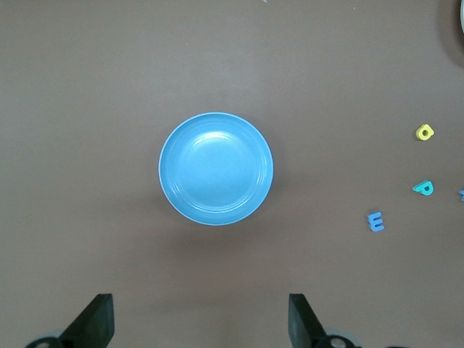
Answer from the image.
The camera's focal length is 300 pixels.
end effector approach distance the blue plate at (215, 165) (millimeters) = 376
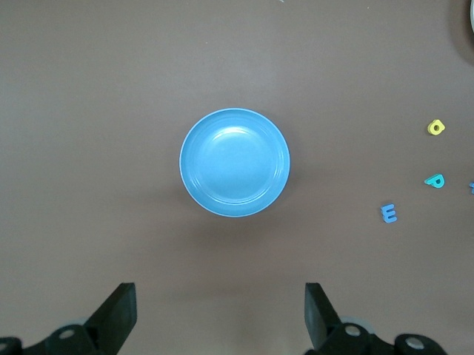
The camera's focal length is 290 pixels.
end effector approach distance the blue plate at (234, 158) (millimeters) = 376
